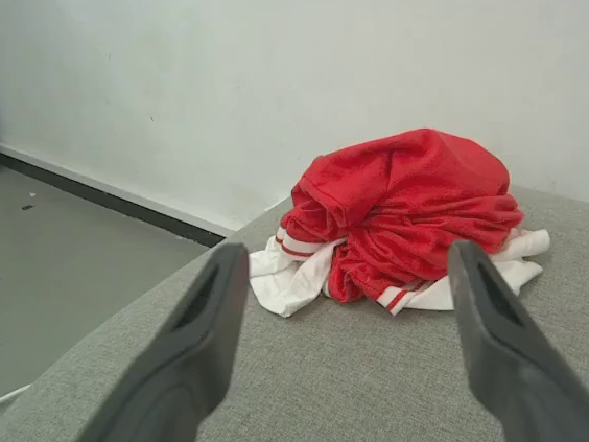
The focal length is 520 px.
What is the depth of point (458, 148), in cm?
39.1
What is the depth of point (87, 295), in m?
0.995
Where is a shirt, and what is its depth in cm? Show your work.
Location: (402, 211)
Edges: (276, 229), (523, 214)
Span in the image = sqrt((523 - 276)**2 + (229 - 214)**2) = 247 px
Actual span ~ 18.1 cm
Distance from the camera = focal length * actual span / span in the image = 520 * 18.1 / 247 = 38.1 cm
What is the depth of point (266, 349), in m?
0.326
